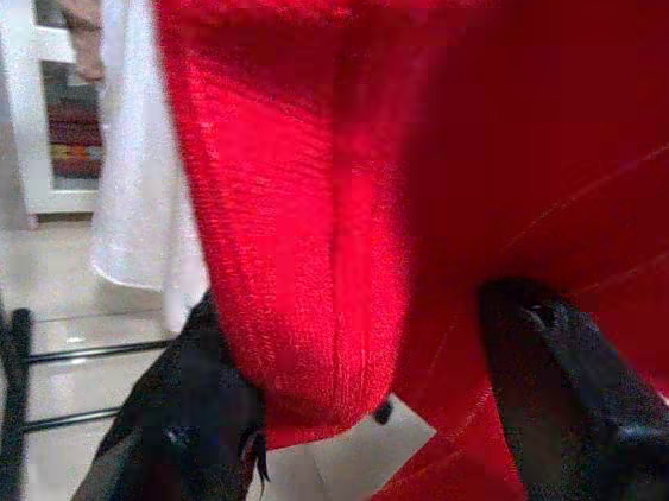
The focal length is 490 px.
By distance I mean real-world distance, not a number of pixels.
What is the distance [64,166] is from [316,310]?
1000 mm

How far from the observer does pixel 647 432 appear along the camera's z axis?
0.195 ft

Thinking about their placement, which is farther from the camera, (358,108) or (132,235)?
(132,235)

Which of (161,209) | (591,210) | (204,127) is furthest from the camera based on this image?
(161,209)

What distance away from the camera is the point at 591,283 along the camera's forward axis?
0.294 ft

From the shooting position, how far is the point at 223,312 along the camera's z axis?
0.212 ft

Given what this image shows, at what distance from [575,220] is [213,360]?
2.67 inches

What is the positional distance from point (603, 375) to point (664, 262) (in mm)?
36

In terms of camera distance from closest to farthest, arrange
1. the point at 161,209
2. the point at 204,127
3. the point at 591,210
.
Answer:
the point at 204,127
the point at 591,210
the point at 161,209

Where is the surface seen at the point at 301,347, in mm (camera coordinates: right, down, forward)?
(-5, 14, 70)

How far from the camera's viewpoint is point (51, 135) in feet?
2.920

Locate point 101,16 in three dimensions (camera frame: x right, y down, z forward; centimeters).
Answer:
(-26.9, -27.1, 55.8)

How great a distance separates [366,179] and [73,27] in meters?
0.669

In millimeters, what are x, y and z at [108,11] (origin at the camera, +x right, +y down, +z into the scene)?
(-257, -273, 550)

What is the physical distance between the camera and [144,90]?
1.939ft

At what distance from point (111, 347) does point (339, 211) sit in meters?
0.898

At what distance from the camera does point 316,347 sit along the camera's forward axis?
2.83 inches

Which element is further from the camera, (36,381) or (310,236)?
(36,381)

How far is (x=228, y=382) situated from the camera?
0.062 metres

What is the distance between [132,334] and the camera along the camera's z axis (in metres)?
0.869

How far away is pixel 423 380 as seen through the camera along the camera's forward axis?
113 millimetres

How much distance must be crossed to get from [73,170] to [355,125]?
100.2cm
